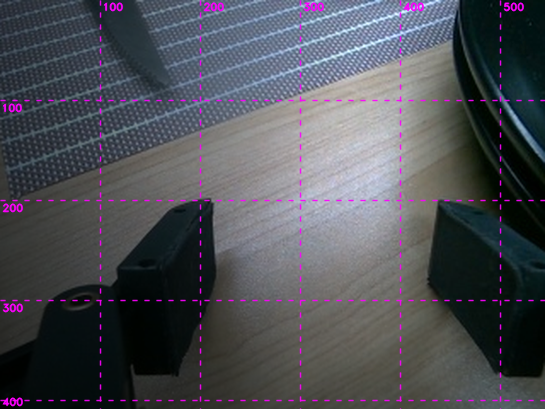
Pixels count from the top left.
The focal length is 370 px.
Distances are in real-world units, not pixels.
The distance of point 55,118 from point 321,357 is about 12.4 centimeters.
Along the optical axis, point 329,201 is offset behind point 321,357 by 2.3 centimeters.
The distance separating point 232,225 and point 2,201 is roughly 7.5 centimeters.
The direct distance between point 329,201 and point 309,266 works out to 2.3 centimeters.
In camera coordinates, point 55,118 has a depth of 13.8 centimeters.
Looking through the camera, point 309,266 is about 10.7 centimeters away.
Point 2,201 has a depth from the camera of 12.1 centimeters.
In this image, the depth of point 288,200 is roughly 11.8 centimeters.
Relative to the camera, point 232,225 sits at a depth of 11.4 centimeters.
